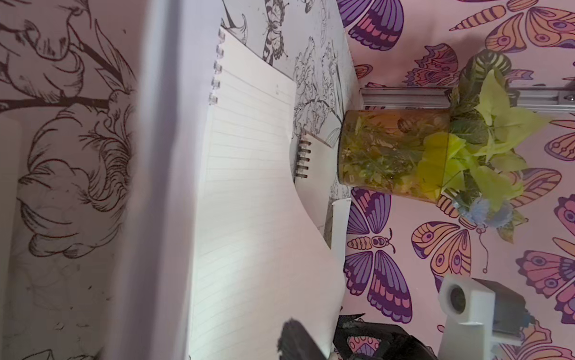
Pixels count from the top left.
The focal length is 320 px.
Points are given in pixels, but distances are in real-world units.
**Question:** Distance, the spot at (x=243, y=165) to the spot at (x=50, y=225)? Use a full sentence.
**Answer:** Measured in 3D, the distance from the spot at (x=243, y=165) to the spot at (x=50, y=225) is 165mm.

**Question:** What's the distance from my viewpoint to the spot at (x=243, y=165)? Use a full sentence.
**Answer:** Along the camera's viewing axis, the spot at (x=243, y=165) is 264mm out.

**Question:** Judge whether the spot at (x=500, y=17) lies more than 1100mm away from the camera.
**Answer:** No.

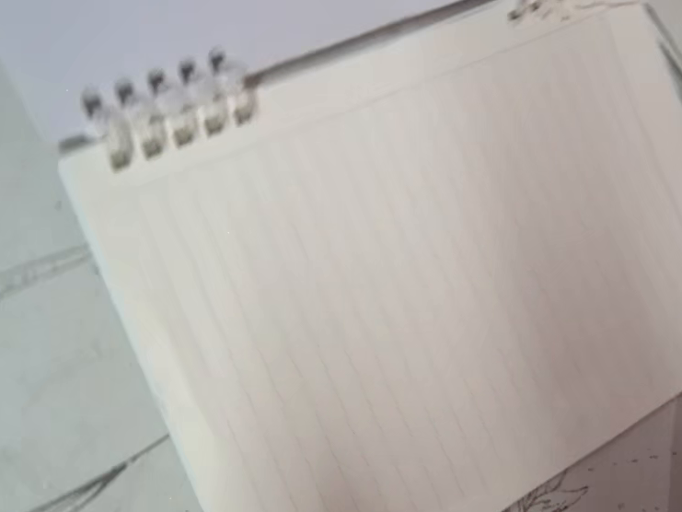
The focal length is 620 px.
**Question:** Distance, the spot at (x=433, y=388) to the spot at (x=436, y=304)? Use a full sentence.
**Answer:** Measured in 3D, the distance from the spot at (x=433, y=388) to the spot at (x=436, y=304) is 26mm.

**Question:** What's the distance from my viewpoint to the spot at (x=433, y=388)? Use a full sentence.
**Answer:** Along the camera's viewing axis, the spot at (x=433, y=388) is 202mm out.

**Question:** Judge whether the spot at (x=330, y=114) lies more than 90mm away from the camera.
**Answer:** Yes.

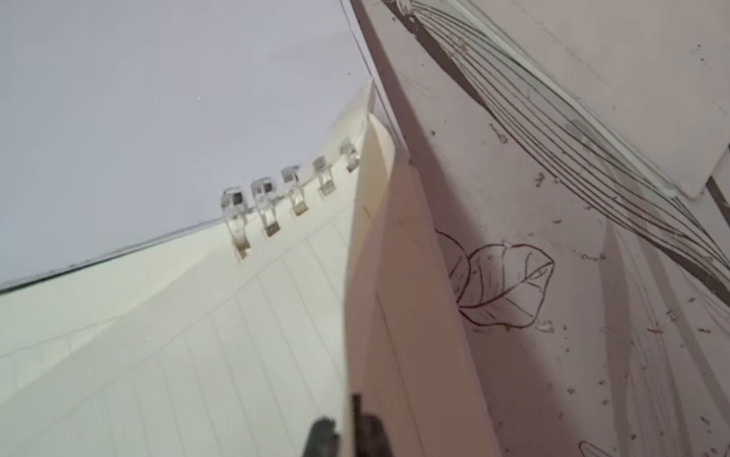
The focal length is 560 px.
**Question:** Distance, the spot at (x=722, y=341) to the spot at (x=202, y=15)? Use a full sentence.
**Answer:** Measured in 3D, the distance from the spot at (x=722, y=341) to the spot at (x=202, y=15) is 229mm.

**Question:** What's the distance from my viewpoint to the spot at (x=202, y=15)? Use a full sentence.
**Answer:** Along the camera's viewing axis, the spot at (x=202, y=15) is 213mm out.

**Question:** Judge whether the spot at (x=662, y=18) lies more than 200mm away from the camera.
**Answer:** Yes.

